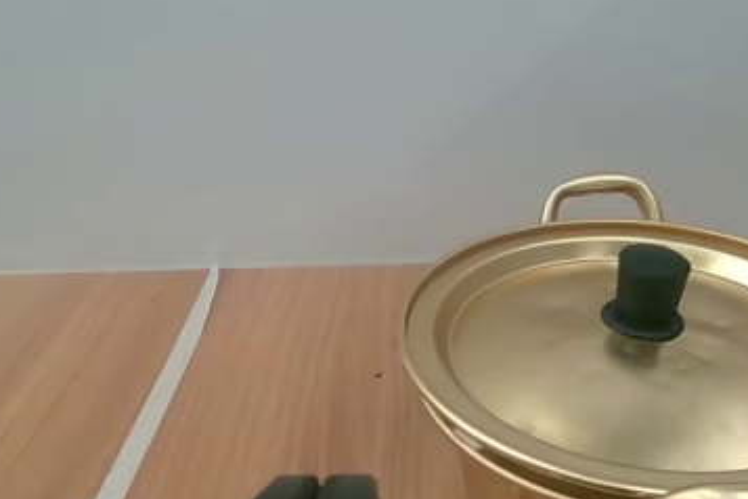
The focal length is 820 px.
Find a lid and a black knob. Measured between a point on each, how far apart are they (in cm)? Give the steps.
Lid: at (650, 355), depth ~ 26.6 cm
Black knob: at (650, 273), depth ~ 26.4 cm
Gap in the image plane ~ 2.7 cm
Depth gap = 26.6 - 26.4 = 0.2 cm
Straight-line distance = sqrt(gap in the image plane**2 + depth gap**2) = sqrt(2.7**2 + 0.2**2) = 2.7 cm
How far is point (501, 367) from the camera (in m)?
0.276
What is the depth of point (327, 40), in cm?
43.2
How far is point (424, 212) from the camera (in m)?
0.485
